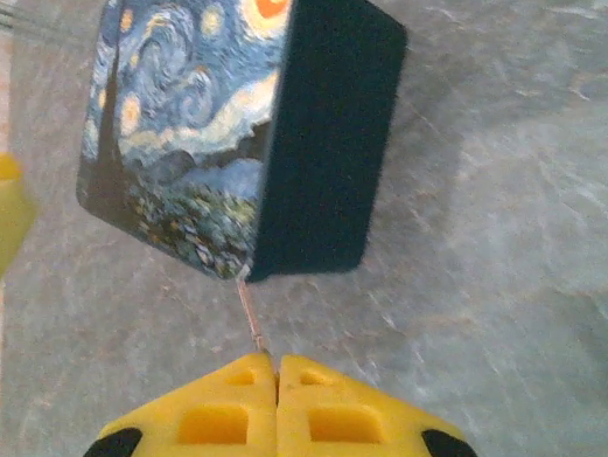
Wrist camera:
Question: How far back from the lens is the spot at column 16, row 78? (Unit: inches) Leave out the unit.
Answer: 25.6

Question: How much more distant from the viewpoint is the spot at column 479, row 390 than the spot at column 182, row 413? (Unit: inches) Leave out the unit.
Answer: 4.5

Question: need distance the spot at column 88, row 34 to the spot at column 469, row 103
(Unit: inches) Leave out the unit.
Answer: 17.3

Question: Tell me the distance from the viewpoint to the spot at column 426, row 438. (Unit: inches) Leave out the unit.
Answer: 2.6

